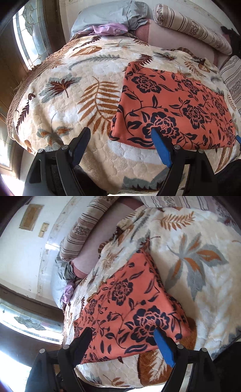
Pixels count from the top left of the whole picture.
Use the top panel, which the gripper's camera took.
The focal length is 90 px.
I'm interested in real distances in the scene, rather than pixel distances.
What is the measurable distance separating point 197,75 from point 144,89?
1.224 feet

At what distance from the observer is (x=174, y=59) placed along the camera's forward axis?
396 millimetres

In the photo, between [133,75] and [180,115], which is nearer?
[180,115]

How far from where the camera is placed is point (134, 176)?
0.429 ft

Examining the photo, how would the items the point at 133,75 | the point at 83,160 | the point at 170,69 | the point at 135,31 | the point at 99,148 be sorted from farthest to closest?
the point at 135,31, the point at 170,69, the point at 133,75, the point at 99,148, the point at 83,160

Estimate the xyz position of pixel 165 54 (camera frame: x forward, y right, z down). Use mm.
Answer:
(427, 259, -279)

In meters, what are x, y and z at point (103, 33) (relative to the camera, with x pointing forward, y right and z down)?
(0.454, -0.102, -0.441)

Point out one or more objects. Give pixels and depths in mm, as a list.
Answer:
- orange cloth (173, 105): 192 mm

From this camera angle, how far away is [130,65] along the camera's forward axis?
26.6 centimetres

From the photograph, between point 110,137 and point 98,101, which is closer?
point 110,137

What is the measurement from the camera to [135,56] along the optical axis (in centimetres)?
37.2

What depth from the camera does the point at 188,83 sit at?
0.255 m

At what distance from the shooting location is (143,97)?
0.653 ft

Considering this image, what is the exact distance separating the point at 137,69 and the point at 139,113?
0.158 metres

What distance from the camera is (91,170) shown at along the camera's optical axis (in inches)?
4.96

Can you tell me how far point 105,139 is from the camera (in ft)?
0.537

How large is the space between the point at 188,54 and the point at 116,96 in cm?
63.0

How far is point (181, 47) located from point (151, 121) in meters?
0.624
